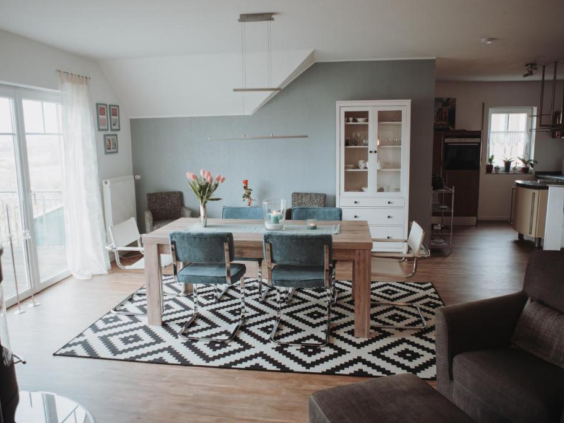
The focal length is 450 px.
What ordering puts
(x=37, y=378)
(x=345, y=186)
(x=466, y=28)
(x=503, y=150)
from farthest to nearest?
(x=503, y=150) → (x=345, y=186) → (x=466, y=28) → (x=37, y=378)

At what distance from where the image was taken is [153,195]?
626cm

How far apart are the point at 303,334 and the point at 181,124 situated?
380 cm

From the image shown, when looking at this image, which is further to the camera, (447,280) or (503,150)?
(503,150)

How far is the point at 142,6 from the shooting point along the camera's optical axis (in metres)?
3.39

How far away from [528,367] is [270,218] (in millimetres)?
2211

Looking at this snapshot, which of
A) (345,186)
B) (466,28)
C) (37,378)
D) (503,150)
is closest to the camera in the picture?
(37,378)

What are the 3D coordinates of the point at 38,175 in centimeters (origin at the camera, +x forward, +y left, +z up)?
(475, 259, 38)

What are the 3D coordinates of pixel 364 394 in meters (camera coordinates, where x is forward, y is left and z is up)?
(2.04, -0.37, -0.82)

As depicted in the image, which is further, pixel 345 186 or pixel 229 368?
pixel 345 186

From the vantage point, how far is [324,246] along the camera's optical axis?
3254mm

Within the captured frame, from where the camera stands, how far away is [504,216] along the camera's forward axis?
869 cm

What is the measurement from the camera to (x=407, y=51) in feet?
17.6

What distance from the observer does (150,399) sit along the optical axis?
2.75 m

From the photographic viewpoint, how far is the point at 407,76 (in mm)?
5766

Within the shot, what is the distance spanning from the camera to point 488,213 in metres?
8.67

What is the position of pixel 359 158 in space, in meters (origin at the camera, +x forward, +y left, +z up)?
(5.73, -0.97, 0.67)

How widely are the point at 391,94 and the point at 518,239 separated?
3.18 meters

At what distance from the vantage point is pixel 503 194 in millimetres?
8574

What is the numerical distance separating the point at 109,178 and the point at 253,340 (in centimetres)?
334

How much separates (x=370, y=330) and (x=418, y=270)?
6.21 feet

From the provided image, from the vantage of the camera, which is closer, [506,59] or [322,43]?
[322,43]

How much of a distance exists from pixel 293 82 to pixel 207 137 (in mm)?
1398
